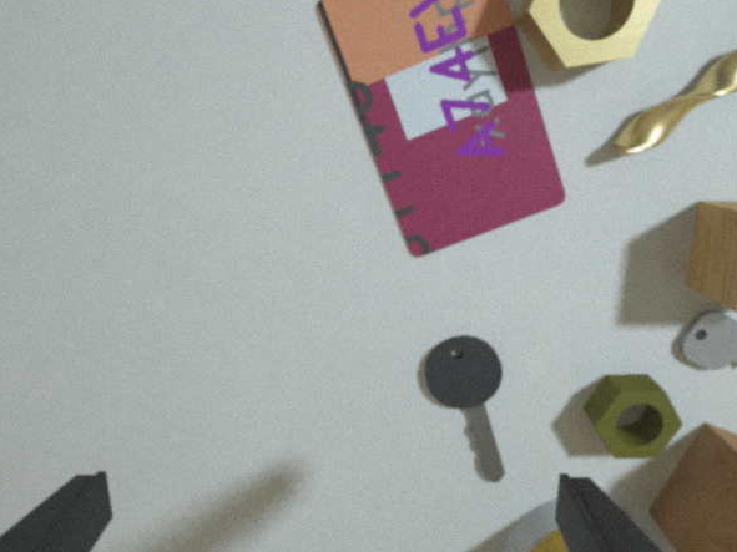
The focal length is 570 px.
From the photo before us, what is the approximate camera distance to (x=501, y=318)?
0.199m

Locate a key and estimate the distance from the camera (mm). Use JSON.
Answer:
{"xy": [469, 390], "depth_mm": 204}

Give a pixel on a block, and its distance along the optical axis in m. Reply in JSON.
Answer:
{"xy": [732, 254], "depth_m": 0.169}

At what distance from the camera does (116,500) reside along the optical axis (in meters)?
0.222

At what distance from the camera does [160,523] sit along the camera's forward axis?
225mm

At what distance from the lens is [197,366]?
0.206 metres

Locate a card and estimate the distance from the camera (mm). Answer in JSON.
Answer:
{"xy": [444, 105], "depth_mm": 180}

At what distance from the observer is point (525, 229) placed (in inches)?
7.51

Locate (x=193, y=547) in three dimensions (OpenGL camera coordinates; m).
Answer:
(-0.069, -0.108, -0.227)

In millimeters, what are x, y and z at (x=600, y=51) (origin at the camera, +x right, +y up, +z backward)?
(65, 63, -160)

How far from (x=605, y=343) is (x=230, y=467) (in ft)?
0.477

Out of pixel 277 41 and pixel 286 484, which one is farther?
pixel 286 484

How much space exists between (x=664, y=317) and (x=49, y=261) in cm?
21.3

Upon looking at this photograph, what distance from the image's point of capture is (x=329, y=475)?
21.7 centimetres

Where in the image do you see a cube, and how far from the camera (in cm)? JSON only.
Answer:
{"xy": [720, 507], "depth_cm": 18.7}

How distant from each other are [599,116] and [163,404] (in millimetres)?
180

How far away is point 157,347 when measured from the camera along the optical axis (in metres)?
0.205

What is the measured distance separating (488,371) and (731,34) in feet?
0.426

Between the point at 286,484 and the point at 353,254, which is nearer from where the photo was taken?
the point at 353,254

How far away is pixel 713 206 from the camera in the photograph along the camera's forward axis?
179mm

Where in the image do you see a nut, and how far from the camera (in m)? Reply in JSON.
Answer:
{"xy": [640, 431], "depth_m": 0.203}
